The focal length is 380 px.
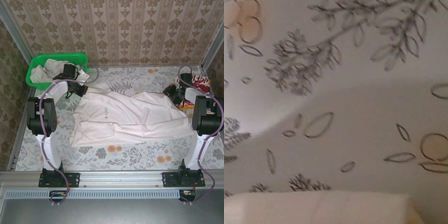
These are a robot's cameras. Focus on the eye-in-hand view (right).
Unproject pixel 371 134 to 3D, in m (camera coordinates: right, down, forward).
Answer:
(0.009, 0.006, 0.103)

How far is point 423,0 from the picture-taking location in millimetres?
92

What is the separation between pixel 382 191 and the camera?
10.5cm

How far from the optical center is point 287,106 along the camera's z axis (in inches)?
4.41

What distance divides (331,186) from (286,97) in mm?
29

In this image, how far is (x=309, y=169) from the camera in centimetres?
11.3

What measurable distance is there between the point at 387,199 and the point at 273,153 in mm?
38

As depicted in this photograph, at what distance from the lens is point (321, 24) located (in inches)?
4.07

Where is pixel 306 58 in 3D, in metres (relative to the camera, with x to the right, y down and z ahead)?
(-0.008, -0.015, 0.107)

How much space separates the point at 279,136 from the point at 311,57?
0.026m

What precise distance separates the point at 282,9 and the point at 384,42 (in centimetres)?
3.1

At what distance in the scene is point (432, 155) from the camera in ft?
0.322

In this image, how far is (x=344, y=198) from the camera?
0.102 m

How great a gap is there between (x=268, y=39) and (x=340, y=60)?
0.024 metres

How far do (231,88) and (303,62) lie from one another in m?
0.028

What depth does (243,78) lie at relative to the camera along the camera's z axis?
116 millimetres

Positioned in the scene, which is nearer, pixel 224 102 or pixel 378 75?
pixel 378 75

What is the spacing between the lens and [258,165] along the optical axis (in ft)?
0.393

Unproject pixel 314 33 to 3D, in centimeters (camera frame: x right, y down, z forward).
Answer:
(-0.6, -2.2, 10.5)
